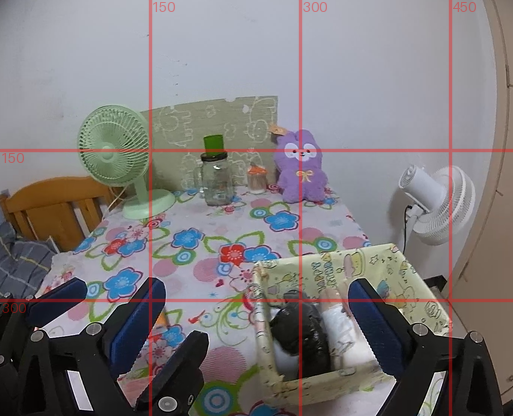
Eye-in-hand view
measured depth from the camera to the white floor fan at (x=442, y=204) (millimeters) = 555
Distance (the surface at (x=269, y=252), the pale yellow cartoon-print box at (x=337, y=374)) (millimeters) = 305
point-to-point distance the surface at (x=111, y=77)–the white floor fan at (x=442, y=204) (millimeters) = 1138
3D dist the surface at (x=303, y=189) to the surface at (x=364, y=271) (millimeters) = 344
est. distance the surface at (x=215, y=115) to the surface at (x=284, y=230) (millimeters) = 407
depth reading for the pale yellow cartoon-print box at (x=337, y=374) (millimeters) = 135
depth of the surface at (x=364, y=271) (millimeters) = 278
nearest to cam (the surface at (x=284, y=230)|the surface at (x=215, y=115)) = surface at (x=284, y=230)
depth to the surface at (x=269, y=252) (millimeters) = 434
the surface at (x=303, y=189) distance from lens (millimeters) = 594
